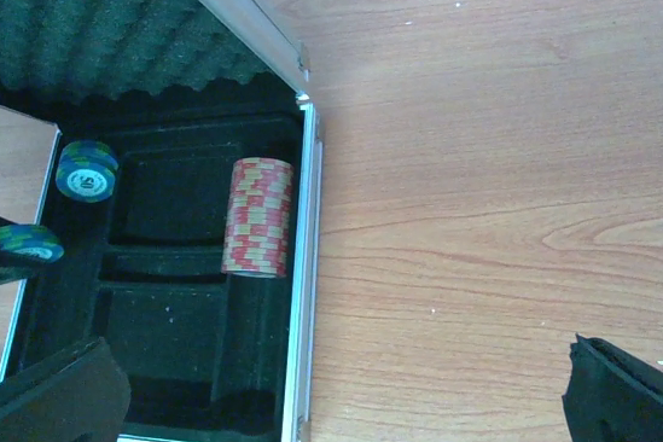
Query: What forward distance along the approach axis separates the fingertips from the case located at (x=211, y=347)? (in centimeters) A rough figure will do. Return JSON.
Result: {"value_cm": 15}
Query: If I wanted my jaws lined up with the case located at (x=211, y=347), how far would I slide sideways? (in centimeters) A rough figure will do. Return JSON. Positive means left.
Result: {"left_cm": 8}
